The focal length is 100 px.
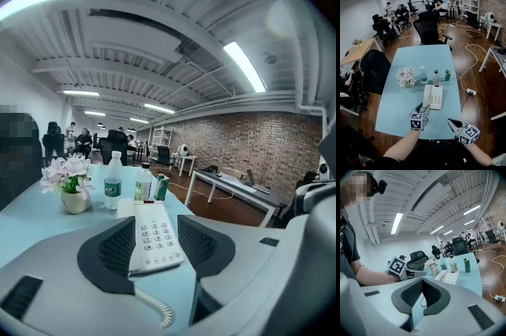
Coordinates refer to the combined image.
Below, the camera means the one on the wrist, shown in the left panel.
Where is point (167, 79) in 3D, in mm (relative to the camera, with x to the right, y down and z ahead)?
(45, -2580, 2331)

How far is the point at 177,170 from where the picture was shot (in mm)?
4464

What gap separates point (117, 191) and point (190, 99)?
372.5 cm

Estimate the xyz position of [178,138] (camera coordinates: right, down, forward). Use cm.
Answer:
(55.6, -150.1, 486.9)

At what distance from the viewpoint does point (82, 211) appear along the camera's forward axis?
263 mm

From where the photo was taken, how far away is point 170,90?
255.2 cm

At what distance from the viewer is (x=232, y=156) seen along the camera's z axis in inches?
108.51

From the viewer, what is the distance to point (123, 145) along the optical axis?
1.40m

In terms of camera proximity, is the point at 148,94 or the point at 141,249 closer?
the point at 141,249

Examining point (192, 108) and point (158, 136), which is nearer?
point (192, 108)

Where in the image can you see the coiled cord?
(158, 303)

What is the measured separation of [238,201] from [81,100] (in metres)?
7.17

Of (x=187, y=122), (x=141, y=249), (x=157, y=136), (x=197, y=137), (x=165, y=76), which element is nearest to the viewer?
(x=141, y=249)

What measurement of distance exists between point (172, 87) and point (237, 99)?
6.113 ft

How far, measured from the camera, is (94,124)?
4268 mm

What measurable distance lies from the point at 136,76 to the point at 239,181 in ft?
10.45

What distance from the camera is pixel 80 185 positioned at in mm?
231

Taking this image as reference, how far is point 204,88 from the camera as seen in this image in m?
2.60
